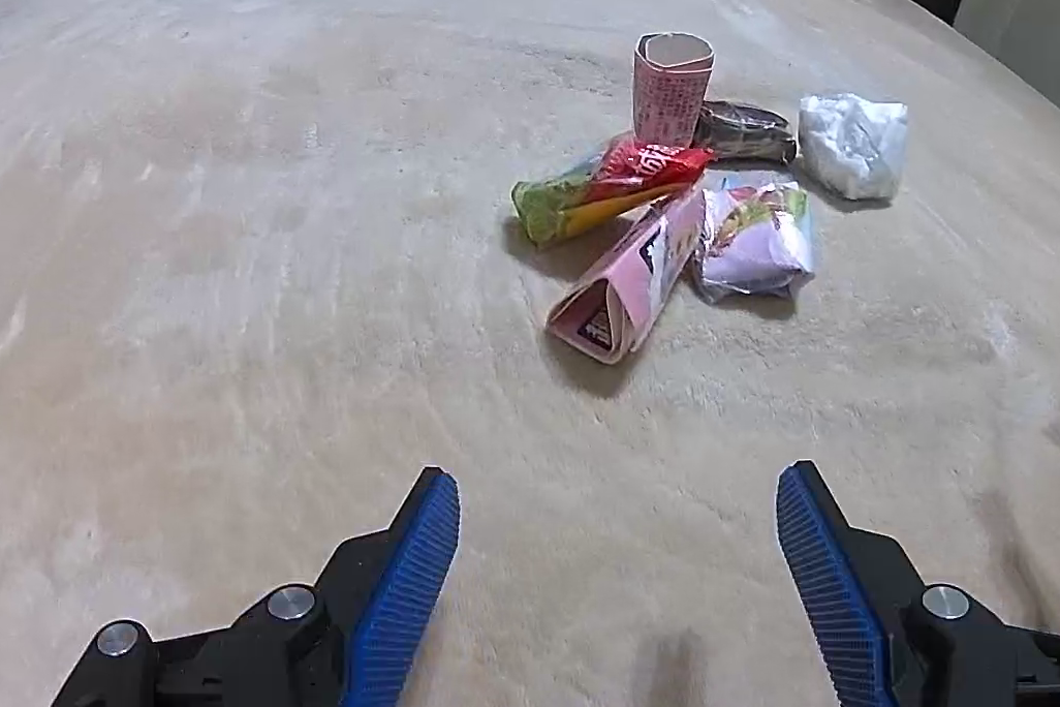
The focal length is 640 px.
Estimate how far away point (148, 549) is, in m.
0.12
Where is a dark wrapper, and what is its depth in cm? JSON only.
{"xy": [747, 131], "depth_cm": 29.3}
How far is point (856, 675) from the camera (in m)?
0.07
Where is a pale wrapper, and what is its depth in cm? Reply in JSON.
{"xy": [752, 248], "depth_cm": 23.1}
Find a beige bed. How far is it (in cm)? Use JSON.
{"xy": [207, 272], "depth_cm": 18.1}
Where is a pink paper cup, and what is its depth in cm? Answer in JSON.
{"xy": [672, 87], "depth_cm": 24.9}
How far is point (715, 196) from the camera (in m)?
0.25
